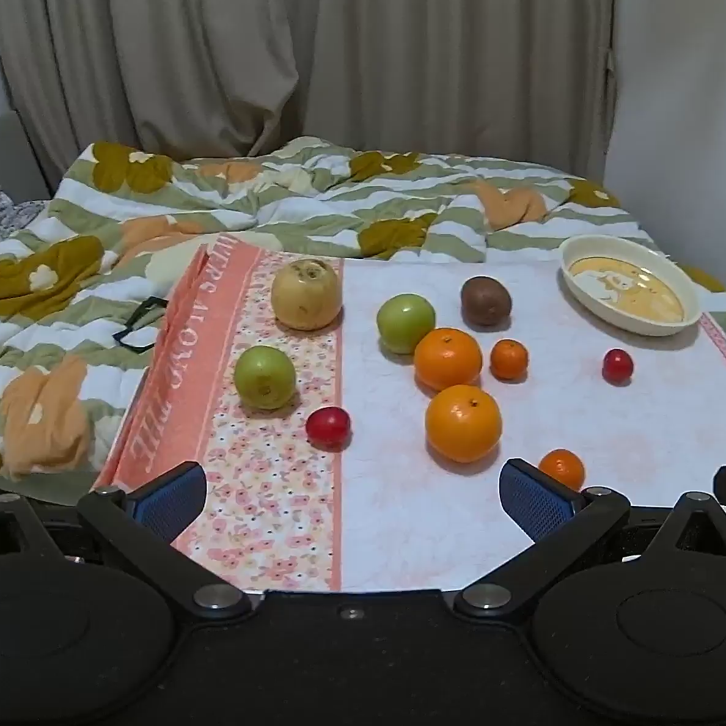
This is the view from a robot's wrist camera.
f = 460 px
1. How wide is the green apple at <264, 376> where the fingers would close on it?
I'd put it at 0.050 m.
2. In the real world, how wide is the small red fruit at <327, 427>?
About 0.034 m.
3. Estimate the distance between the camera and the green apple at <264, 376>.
Roughly 0.353 m.
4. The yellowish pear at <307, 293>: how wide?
Best guess: 0.069 m.
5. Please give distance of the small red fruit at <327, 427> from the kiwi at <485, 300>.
Estimated: 0.205 m.
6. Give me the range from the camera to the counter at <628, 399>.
Roughly 0.374 m from the viewpoint.
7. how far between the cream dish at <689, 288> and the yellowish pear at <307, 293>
Approximately 0.477 m.
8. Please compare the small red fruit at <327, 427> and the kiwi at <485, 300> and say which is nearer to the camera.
The small red fruit, I think.
